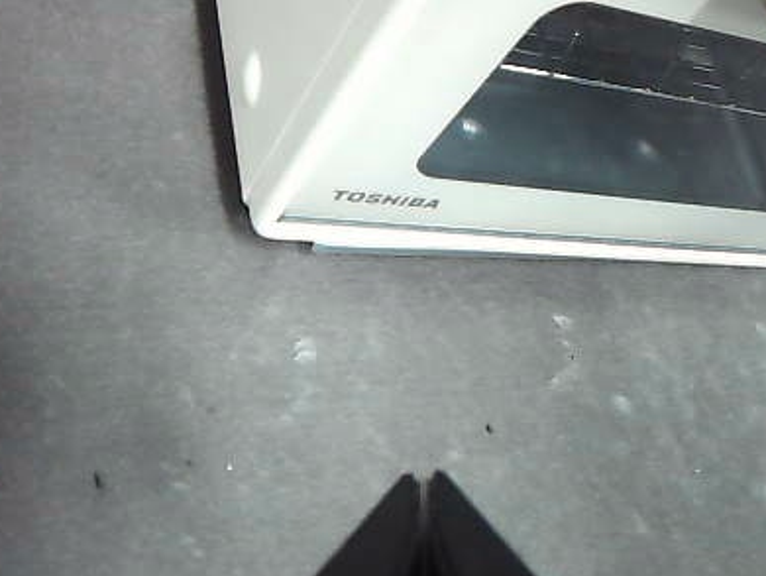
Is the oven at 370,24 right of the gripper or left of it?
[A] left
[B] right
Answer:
[A] left
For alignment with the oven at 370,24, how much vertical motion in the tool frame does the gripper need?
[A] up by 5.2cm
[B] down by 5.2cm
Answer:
[A] up by 5.2cm
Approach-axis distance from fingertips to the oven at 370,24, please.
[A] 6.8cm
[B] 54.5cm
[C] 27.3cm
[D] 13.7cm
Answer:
[D] 13.7cm
